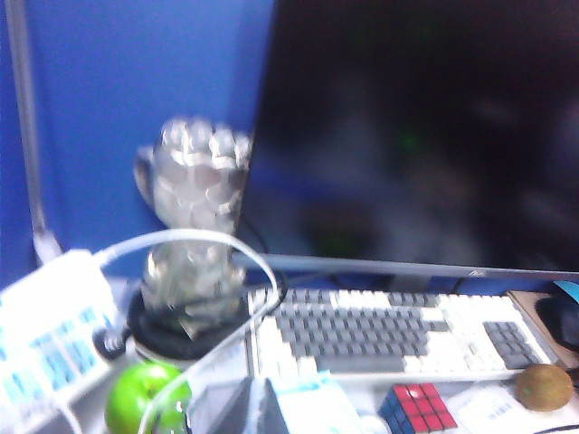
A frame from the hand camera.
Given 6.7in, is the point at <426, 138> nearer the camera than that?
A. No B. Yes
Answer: A
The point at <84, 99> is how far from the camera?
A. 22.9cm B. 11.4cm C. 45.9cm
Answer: C
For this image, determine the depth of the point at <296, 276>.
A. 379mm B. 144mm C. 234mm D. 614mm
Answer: D
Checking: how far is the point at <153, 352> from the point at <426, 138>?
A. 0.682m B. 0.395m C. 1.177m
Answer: B
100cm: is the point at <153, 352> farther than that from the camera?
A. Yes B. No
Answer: B
